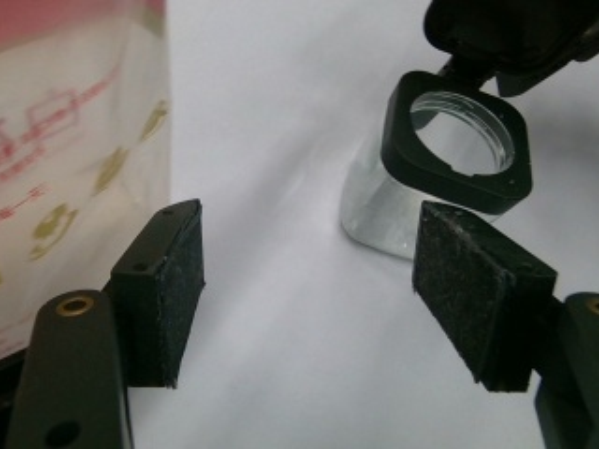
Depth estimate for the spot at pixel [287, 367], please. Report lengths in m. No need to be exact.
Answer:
about 0.21 meters
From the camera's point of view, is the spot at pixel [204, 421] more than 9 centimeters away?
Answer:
yes
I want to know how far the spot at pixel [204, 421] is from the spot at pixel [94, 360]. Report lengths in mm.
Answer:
about 154 millimeters
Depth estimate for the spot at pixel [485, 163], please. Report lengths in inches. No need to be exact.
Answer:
about 9 inches
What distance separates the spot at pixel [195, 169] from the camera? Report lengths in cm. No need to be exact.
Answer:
about 26 centimeters
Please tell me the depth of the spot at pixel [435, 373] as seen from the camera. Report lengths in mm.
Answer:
about 233 millimeters
